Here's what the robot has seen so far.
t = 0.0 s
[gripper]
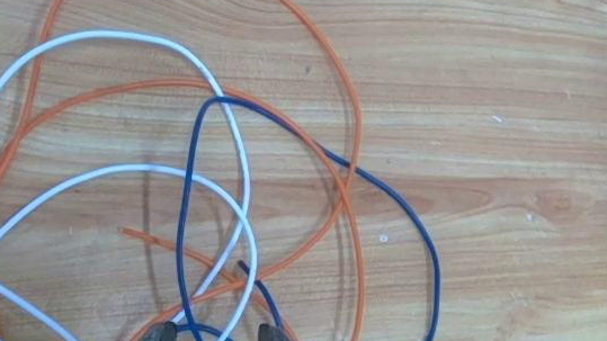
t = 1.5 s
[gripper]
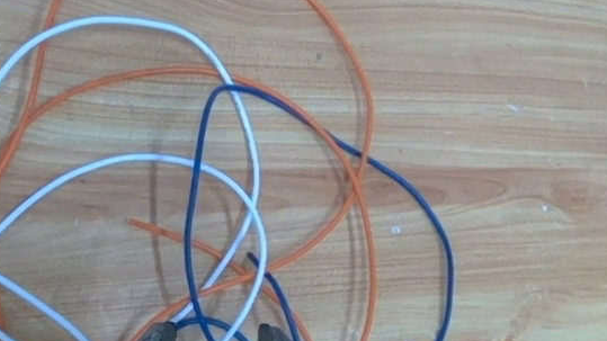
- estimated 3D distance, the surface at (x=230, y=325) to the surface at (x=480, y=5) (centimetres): 16.2
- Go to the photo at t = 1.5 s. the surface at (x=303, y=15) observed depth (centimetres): 25.9
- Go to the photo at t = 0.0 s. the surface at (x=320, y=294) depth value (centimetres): 24.5
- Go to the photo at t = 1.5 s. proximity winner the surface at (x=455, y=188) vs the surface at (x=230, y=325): surface at (x=230, y=325)
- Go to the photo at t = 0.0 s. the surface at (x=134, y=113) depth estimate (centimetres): 22.9
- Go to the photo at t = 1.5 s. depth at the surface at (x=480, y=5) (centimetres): 29.8
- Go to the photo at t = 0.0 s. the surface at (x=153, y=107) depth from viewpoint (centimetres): 23.3
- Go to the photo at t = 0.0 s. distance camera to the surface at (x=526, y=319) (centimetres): 28.5
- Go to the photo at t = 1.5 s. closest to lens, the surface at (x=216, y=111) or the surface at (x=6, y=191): surface at (x=6, y=191)
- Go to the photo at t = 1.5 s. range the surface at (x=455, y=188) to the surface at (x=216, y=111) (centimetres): 9.4
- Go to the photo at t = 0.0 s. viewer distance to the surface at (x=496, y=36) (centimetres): 31.0
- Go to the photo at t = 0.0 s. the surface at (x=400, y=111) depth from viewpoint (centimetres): 27.9
